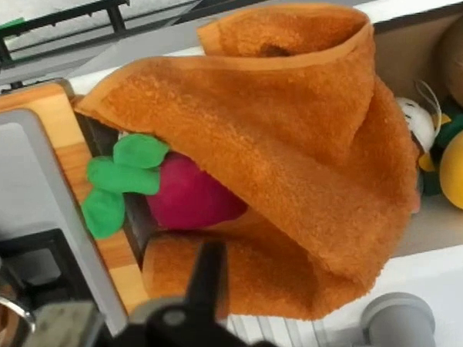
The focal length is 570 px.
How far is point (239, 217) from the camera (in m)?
0.39
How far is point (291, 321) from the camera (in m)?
0.40
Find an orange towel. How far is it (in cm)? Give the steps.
Pixel: (276, 109)
Edges: (208, 25), (320, 316)
Apparent size = √((320 - 208)² + (316 - 25)²) = 312 px
Real size ≈ 18.7 cm
Distance from the camera = focal length · real size / apparent size = 570 · 18.7 / 312 = 34.2 cm
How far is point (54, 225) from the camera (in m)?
0.36
